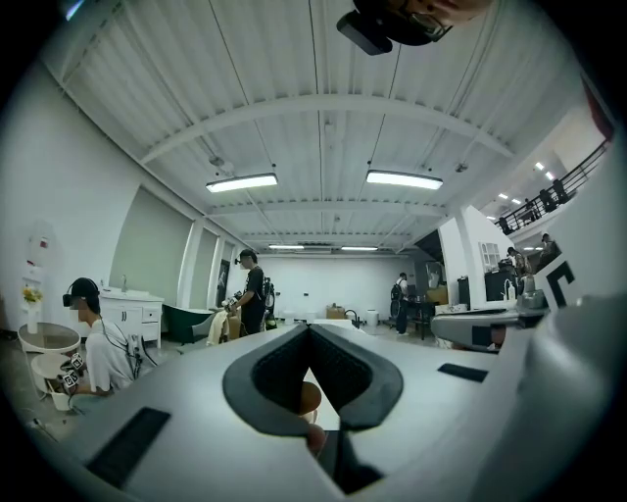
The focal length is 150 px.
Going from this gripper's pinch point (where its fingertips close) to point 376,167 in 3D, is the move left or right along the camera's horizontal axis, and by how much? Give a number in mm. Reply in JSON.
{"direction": "right", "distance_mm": 957}

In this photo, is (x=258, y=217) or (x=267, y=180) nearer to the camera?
(x=267, y=180)

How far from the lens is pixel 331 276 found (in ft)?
15.93

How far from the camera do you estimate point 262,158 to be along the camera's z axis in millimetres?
1822

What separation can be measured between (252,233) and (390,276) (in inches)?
191.50

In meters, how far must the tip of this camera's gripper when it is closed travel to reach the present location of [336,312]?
4.89

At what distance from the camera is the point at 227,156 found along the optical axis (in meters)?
1.73

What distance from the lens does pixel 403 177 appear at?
64.80 inches

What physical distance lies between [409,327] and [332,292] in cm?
268.5

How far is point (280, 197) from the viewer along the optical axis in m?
2.77

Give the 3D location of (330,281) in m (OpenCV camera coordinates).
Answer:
(0.641, 1.027, 4.827)

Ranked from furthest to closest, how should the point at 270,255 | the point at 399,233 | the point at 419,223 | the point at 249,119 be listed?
the point at 270,255 → the point at 399,233 → the point at 419,223 → the point at 249,119

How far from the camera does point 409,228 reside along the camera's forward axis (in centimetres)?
380.1

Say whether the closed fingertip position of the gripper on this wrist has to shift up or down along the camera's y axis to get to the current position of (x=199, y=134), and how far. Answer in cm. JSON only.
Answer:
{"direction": "up", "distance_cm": 136.0}

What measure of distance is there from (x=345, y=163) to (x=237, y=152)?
1521 millimetres

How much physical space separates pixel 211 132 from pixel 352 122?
170.1 cm

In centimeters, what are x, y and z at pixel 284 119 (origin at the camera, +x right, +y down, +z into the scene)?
(-29.4, -145.2, 128.5)

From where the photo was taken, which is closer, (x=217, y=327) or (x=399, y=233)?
(x=217, y=327)

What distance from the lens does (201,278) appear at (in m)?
3.20

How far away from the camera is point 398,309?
3.39m

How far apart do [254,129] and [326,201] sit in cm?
180.6

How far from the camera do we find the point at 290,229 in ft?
14.11

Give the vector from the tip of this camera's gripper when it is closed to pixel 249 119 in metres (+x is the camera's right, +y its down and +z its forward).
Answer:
(-0.620, -1.359, 0.990)

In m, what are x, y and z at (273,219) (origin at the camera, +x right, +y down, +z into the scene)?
(-0.962, -0.822, 3.663)

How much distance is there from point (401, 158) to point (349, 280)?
3.87 meters

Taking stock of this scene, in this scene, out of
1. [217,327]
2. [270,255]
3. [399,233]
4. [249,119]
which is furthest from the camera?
[270,255]

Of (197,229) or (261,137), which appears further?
(197,229)
